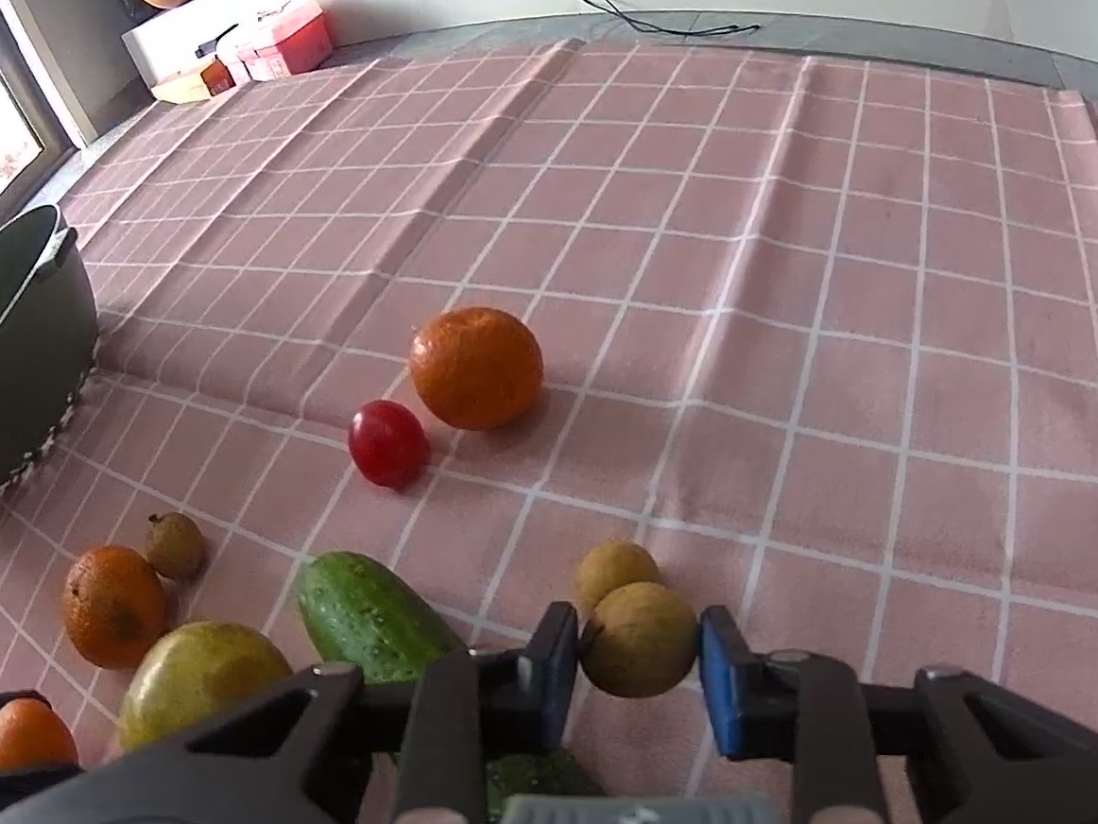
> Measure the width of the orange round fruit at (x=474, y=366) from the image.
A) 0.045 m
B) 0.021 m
A) 0.045 m
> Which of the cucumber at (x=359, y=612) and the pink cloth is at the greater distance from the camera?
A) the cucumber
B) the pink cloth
B) the pink cloth
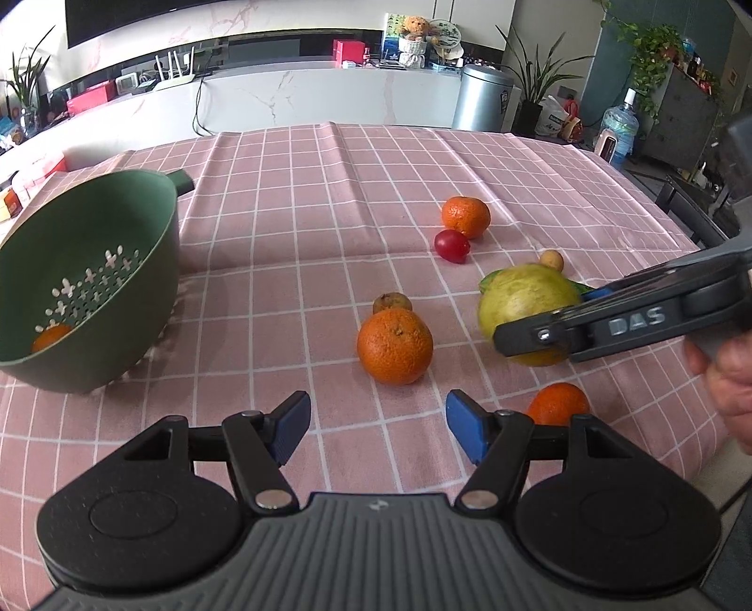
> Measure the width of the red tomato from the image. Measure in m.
0.032 m.
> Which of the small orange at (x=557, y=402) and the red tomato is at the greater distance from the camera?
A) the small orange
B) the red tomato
B) the red tomato
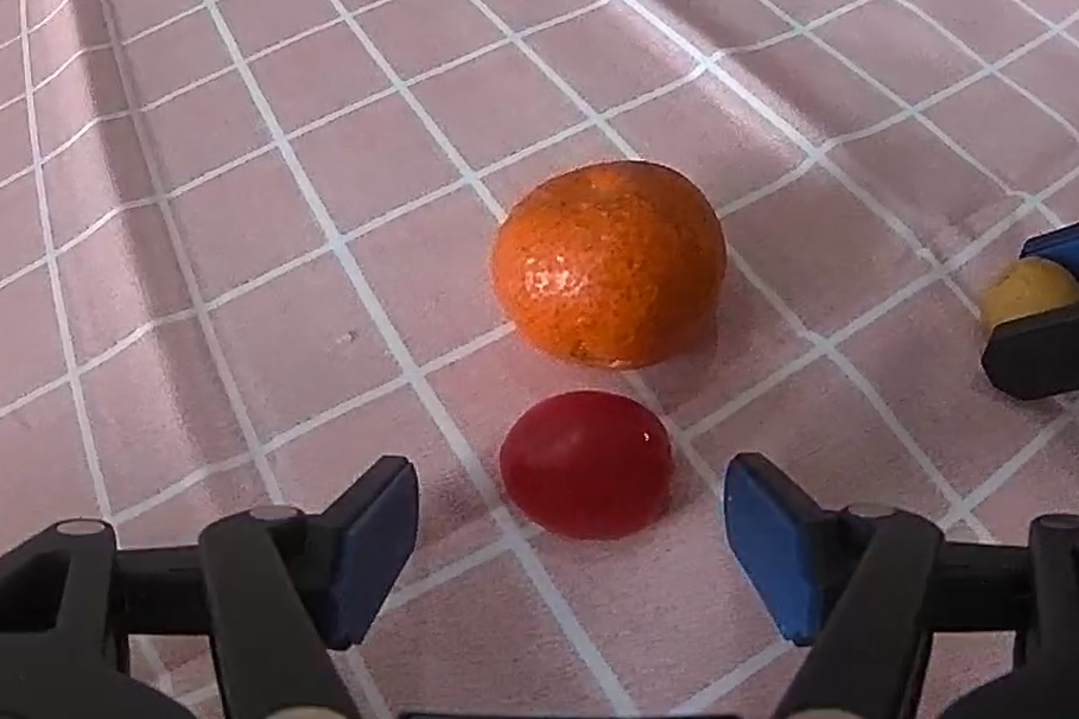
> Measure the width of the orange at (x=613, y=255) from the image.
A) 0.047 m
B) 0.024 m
A) 0.047 m
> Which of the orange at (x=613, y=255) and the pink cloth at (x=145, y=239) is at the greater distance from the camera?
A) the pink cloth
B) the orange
A) the pink cloth
